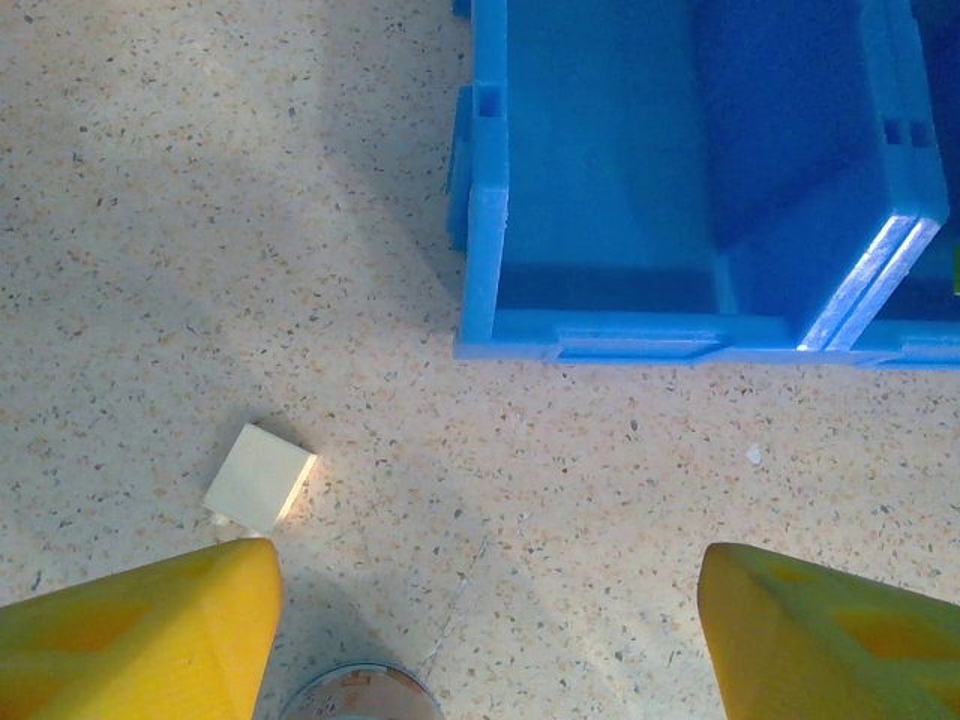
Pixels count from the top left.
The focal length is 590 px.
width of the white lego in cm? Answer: 3.4 cm.
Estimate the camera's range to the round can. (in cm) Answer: 21.6 cm.
